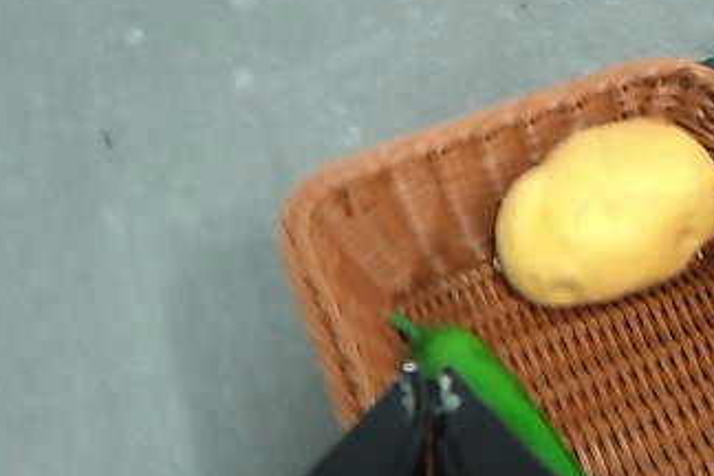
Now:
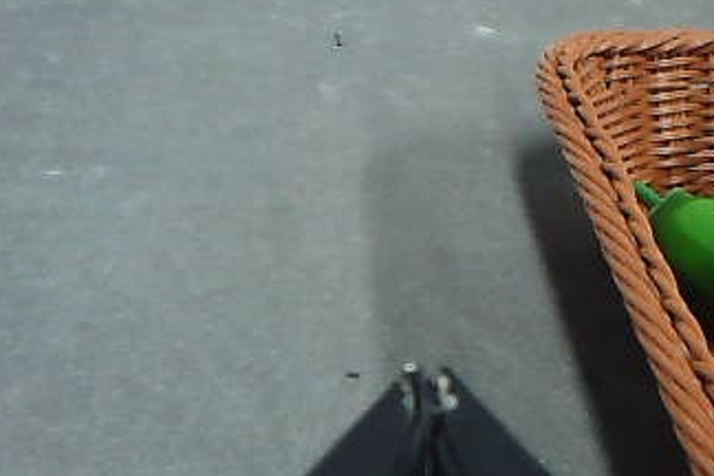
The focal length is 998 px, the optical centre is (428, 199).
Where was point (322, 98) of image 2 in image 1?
[109, 231]
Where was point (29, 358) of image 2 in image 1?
out of view
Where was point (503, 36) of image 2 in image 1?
[263, 82]
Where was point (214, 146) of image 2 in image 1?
[24, 333]
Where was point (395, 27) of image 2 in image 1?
[158, 102]
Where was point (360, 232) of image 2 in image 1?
[176, 401]
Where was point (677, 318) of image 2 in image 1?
out of view
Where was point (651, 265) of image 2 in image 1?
out of view
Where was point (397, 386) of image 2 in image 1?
on the gripper
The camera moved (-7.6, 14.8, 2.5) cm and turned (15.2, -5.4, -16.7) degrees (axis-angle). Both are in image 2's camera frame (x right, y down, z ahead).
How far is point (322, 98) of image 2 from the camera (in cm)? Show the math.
Match in image 1: (109, 231)
Lens distortion: small
With the camera's turn undone = (109, 231) rotated by (-15.2, 5.4, 16.7) degrees = (166, 414)
Disparity in y = 414 - 98 = 316 px
Pixels from centre = 414 - 199 = 215 px
Depth = (focal length × move down - pixels from centre × move ahead) / disparity = (998 × 14.8 - 215 × 2.5) / 316 = (14770.4 - 537.5) / 316 = 14232.9 / 316 = 45.0 cm
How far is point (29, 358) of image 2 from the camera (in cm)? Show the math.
Match in image 1: out of view, so can't triangulate
Depth by eye ≈ 29.9 cm
